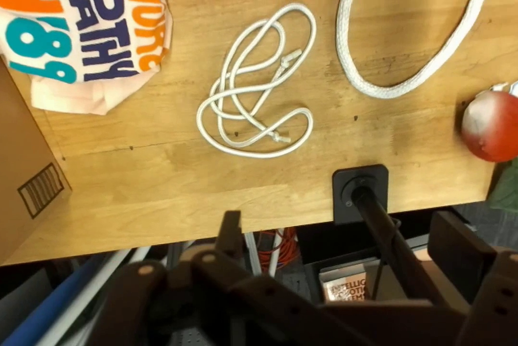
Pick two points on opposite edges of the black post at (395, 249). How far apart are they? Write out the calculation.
Physical span ≈ 2.9 cm
Edge pixels: (383, 258), (406, 243)
Apparent span = √((406 − 383)² + (258 − 243)²) = 27 px
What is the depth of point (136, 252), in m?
1.045
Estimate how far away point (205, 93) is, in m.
0.426
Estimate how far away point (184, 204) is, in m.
0.488
